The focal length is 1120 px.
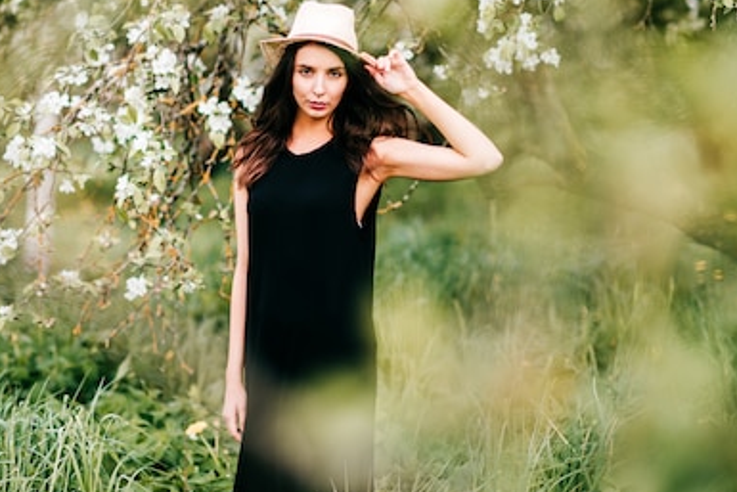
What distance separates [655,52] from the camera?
4.22 metres

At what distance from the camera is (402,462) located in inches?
138

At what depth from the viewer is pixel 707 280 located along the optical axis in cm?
473

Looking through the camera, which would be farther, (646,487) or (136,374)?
(136,374)

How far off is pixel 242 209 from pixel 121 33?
1.00 meters

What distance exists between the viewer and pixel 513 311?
4679mm

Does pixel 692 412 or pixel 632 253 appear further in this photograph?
pixel 632 253

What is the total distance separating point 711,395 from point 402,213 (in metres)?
3.87

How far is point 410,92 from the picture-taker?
2664 mm

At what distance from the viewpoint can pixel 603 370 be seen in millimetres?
4190

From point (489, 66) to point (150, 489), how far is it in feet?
5.94

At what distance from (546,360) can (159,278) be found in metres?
1.42

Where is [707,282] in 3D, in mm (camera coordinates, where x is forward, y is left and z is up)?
(4705, -1402, -149)

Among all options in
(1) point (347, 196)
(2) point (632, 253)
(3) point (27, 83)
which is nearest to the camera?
(1) point (347, 196)

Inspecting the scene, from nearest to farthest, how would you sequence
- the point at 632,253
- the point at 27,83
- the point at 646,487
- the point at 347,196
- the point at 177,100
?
the point at 646,487 < the point at 347,196 < the point at 177,100 < the point at 27,83 < the point at 632,253

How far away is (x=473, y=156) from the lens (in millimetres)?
2668

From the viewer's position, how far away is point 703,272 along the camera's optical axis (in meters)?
4.90

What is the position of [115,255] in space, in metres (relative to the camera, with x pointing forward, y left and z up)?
(4.89, 1.11, -0.04)

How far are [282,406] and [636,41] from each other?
230 cm

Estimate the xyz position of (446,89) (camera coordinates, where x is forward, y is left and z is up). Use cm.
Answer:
(400, -28, 56)

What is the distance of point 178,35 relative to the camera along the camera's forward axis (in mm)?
2967

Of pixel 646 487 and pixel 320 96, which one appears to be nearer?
pixel 646 487

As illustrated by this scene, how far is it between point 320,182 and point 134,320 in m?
1.88
